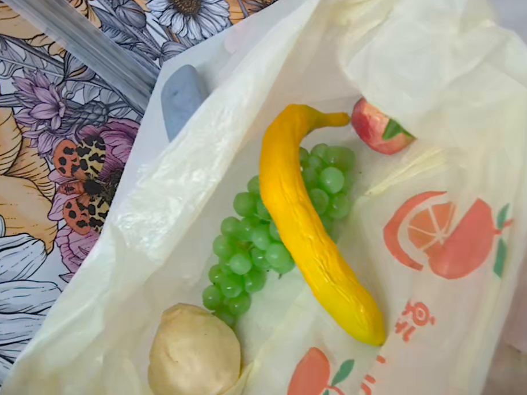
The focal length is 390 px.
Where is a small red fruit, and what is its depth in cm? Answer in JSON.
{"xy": [364, 117], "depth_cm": 28.4}
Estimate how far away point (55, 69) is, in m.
0.59
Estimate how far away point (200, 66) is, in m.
0.57
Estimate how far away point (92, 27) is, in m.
0.61
